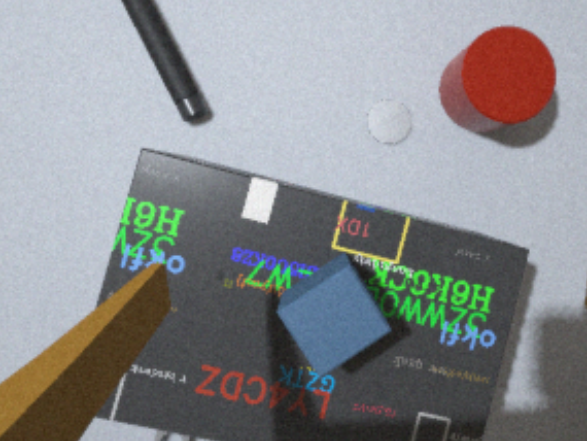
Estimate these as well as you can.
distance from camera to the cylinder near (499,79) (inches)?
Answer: about 8.5 inches
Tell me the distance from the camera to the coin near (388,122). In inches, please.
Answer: about 10.3 inches
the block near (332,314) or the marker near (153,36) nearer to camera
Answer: the block
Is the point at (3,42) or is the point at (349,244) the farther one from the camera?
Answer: the point at (3,42)
